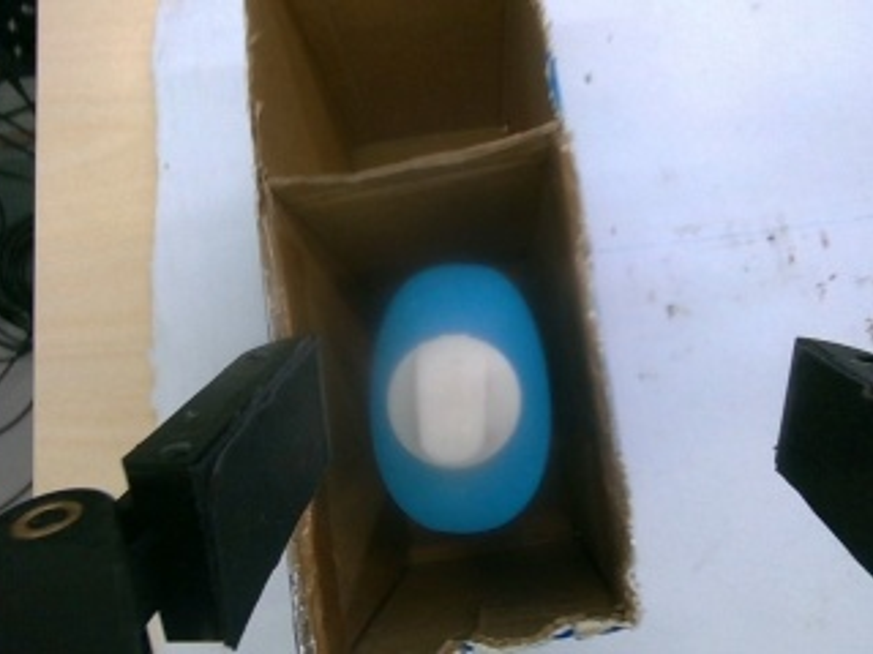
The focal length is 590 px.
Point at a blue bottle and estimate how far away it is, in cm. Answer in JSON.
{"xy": [462, 396], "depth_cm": 14.0}
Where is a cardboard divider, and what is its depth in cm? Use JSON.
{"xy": [413, 164], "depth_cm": 18.8}
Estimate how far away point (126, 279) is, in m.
0.357
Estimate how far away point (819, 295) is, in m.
0.344
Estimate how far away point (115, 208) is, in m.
0.365
